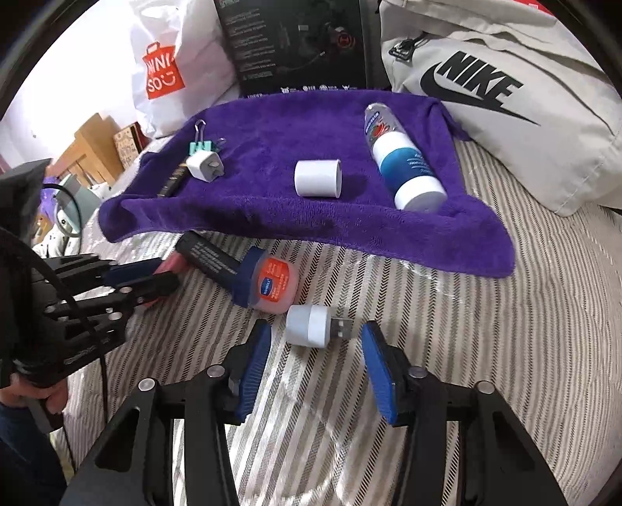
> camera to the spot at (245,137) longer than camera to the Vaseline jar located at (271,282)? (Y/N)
Y
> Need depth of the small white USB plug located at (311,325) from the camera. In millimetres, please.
The camera is 117 mm from the small white USB plug located at (311,325).
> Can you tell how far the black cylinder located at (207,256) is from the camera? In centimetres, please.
I'd estimate 15.6 cm.
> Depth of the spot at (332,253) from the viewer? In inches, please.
Approximately 6.3 in.
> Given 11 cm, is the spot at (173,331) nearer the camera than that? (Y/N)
N
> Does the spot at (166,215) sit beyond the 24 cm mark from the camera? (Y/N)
N
